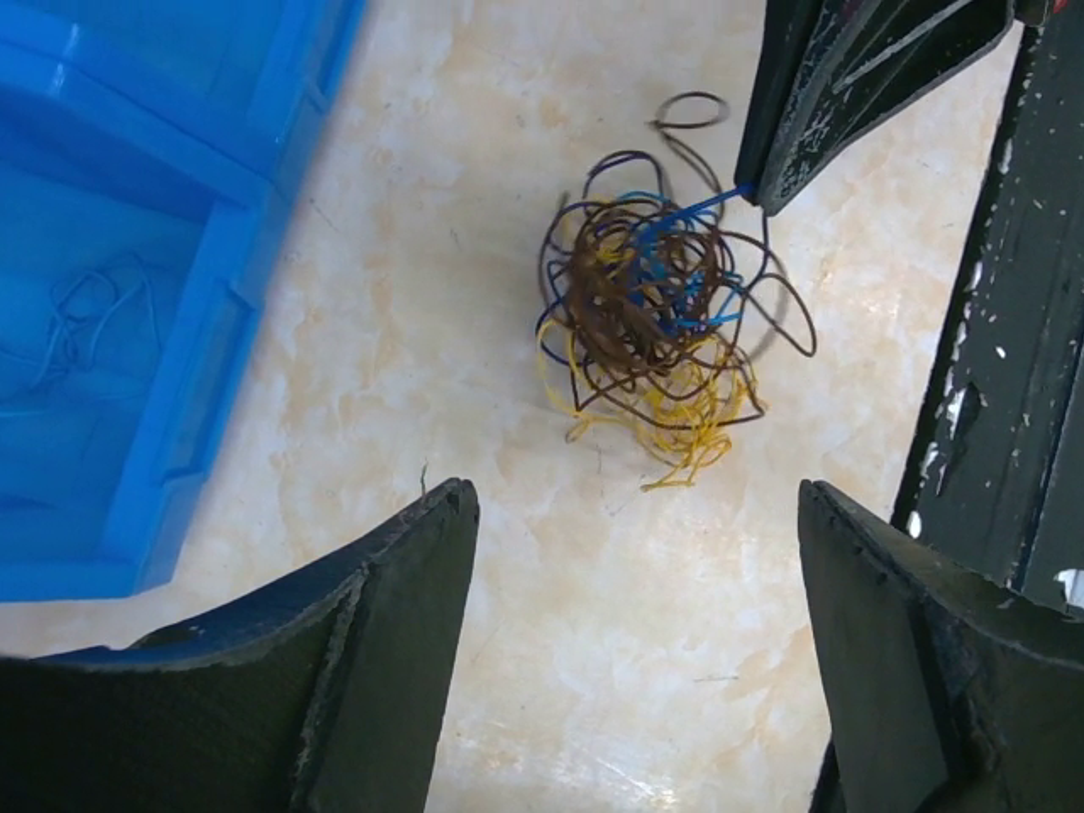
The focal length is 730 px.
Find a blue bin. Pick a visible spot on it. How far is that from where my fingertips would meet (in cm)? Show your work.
Where the fingertips would meet: pixel (635, 502), depth ≈ 14.9 cm
Blue bin: pixel (97, 229), depth ≈ 29.7 cm
Ahead = object depth - fingertip depth = 29.7 - 14.9 = 14.8 cm
Right of the fingertips ≈ -22.1 cm
Down from the fingertips ≈ -9.2 cm
Straight-line distance = √(ahead² + right² + down²) = √(14.8² + (-22.1)² + (-9.2)²) = 28.1 cm
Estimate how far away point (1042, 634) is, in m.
0.075
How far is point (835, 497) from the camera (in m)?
0.134
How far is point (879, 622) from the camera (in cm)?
9.8
